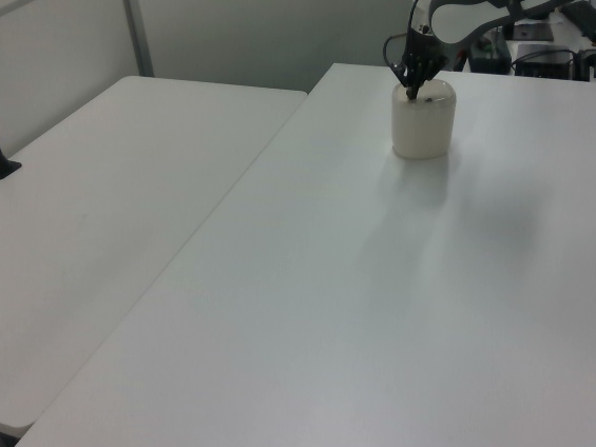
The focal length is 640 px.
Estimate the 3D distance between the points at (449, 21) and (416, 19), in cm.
16.0
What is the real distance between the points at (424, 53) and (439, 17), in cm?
18.8
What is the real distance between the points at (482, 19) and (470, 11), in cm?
2.3
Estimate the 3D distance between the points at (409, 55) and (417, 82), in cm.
8.2
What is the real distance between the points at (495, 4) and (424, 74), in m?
0.323
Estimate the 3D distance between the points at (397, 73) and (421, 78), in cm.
7.1
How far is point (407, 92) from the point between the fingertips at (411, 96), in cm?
2.2
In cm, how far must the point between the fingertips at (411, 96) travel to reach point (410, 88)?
3.6
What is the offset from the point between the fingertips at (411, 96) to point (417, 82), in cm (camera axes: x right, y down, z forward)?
0.3, -1.8, -4.6
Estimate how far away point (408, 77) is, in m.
1.345
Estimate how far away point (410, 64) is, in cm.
129.3
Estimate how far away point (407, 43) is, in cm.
126.9
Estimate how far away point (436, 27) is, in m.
1.079
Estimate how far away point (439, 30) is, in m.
1.076
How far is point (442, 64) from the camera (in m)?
1.329
